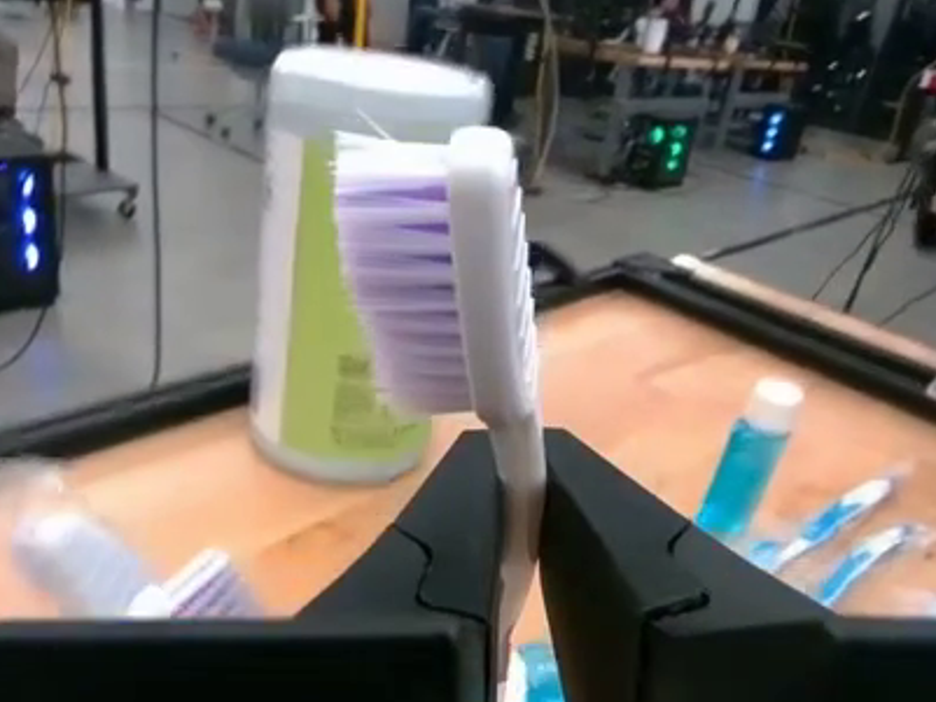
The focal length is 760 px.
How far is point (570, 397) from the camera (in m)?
0.548
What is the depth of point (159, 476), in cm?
40.3
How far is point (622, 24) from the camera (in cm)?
484.4
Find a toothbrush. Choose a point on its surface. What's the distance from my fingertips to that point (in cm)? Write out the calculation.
Where the fingertips would meet: pixel (508, 457), depth ~ 11.0 cm
Toothbrush: pixel (428, 215), depth ~ 8.0 cm
Forward = object depth - fingertip depth = 8.0 - 11.0 = -3.0 cm
Right of the fingertips ~ -1.1 cm
Down from the fingertips ~ -3.1 cm
Straight-line distance = sqrt(forward**2 + right**2 + down**2) = sqrt((-3.0)**2 + (-1.1)**2 + (-3.1)**2) = 4.5 cm
